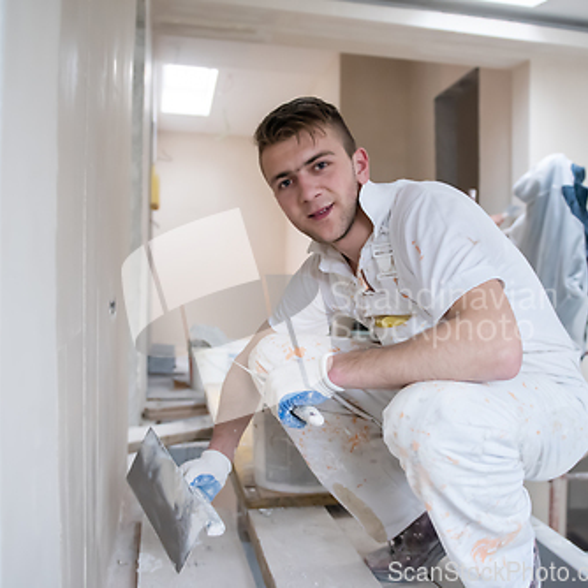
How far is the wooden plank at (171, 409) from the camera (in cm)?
247.0
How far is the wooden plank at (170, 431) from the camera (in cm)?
218.0
